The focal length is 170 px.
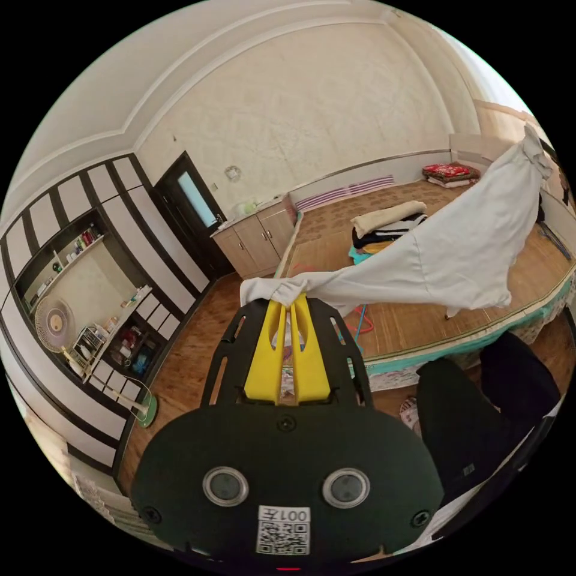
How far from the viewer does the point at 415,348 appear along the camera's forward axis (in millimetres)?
399

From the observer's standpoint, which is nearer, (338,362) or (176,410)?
(338,362)

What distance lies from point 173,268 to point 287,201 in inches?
80.83

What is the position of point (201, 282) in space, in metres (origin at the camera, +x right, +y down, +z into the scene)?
(-1.636, -0.203, 2.817)

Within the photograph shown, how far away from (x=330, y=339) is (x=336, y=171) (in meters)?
2.215

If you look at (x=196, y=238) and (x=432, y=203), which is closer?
(x=432, y=203)

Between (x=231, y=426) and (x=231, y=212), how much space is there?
8.664ft

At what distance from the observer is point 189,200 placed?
2177 millimetres

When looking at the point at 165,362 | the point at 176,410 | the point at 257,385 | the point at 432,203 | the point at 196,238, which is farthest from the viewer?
the point at 196,238

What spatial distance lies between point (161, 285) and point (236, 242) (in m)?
1.369

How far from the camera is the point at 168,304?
7.240ft

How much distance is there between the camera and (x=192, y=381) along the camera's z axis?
4.777 feet

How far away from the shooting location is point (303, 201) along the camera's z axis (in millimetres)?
1970

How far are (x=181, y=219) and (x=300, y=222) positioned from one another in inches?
84.08

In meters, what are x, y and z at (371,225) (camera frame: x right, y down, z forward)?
(0.310, -0.262, 0.585)

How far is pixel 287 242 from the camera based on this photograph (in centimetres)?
197.9

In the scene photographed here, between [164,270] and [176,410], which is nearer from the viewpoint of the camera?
[176,410]

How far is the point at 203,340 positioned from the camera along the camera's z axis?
1904mm

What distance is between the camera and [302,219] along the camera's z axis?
187.9cm

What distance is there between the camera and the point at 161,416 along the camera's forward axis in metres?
1.203

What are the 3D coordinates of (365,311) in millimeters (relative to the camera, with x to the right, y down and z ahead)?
(271, 65, 590)

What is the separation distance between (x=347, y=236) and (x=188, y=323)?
262.3 cm

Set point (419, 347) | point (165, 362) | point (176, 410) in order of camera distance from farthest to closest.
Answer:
1. point (165, 362)
2. point (176, 410)
3. point (419, 347)
